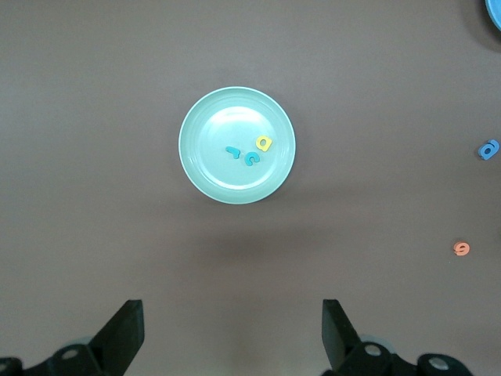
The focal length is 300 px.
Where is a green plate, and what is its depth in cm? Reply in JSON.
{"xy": [225, 160], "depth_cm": 53.6}
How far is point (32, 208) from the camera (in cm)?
56.4
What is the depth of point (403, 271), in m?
0.58
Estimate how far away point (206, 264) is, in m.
0.58
